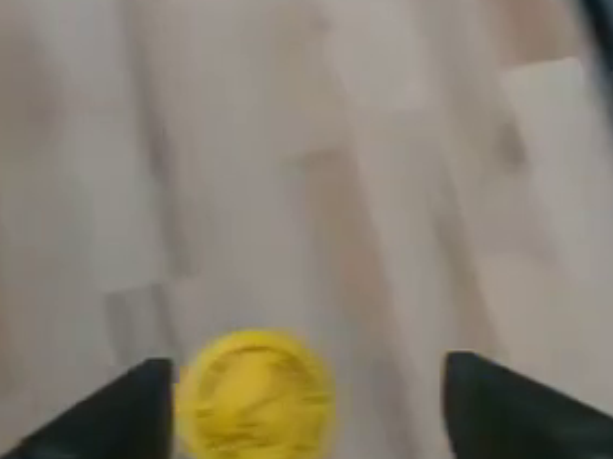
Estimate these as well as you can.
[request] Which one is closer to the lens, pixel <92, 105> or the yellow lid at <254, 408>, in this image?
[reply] The yellow lid at <254, 408>
